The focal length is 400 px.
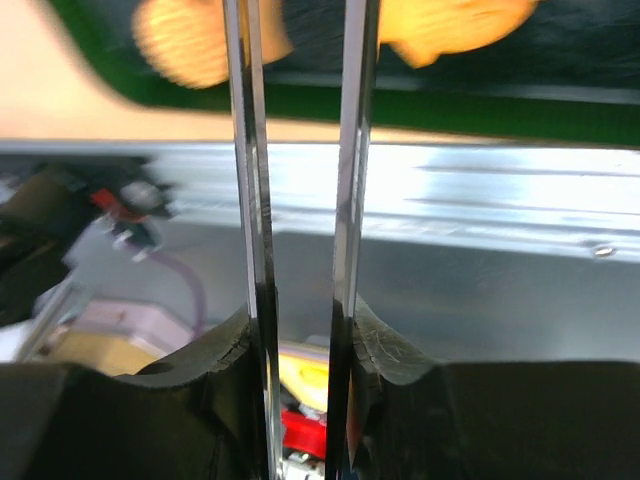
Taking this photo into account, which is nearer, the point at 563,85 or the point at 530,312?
the point at 563,85

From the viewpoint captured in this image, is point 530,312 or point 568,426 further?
point 530,312

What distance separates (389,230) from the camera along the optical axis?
0.29 m

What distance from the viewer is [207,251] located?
402 mm

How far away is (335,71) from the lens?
0.558 feet

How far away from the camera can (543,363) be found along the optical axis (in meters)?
0.03

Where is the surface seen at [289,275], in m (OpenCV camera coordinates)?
(-0.032, 0.032, 0.392)

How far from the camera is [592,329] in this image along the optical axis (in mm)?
319

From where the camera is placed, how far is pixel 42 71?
25.4 centimetres

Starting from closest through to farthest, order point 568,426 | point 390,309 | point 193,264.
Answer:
point 568,426
point 390,309
point 193,264

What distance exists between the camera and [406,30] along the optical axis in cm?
14.5

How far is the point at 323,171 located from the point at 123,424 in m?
0.23

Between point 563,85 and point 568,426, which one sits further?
point 563,85

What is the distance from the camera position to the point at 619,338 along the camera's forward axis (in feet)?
1.04

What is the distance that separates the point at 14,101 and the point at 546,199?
37.1cm

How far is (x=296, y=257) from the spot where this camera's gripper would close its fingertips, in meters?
0.21

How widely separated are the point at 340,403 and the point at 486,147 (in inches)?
6.63

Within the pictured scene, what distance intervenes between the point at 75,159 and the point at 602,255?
400 mm

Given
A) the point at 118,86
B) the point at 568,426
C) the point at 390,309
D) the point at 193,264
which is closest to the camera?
the point at 568,426

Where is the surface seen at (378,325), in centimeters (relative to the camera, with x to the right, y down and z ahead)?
(1.4, 2.1, 10.2)

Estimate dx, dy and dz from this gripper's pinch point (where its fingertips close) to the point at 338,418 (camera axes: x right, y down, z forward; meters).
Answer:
(0.009, 0.025, -0.050)

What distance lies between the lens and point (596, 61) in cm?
15.6

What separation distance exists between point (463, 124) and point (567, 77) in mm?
45

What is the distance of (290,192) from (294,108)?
94mm

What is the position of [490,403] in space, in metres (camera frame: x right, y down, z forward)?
(0.014, 0.013, 0.032)

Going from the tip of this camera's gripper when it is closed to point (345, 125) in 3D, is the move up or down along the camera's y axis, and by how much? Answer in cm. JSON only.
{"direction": "up", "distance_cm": 4.0}

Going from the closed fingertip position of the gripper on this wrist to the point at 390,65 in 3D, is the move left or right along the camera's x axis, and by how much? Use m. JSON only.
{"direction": "right", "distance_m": 0.037}
